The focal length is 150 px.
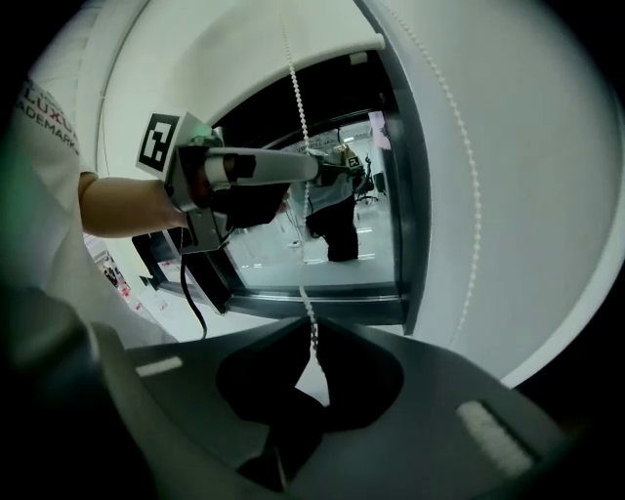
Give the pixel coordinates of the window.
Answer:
(294, 265)

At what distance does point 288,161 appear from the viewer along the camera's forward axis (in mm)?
110

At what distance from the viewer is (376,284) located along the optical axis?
0.530m

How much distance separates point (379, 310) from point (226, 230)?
50.0cm

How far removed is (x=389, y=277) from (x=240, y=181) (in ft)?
1.833

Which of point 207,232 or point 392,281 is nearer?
point 207,232

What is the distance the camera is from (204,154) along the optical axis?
9.5cm

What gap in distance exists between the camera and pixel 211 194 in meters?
0.117

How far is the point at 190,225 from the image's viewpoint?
0.131 m

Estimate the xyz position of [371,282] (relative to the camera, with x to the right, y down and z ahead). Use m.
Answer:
(0.215, 0.139, 0.545)

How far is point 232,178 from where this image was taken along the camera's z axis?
0.106m

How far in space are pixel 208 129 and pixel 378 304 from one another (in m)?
0.588

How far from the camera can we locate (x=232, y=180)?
106mm

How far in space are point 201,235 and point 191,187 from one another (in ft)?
0.180

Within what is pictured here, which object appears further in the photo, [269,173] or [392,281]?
[392,281]

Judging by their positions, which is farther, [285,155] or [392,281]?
[392,281]

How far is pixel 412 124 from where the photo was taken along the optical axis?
163 mm

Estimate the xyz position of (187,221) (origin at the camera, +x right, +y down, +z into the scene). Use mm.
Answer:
(-138, -28, 129)
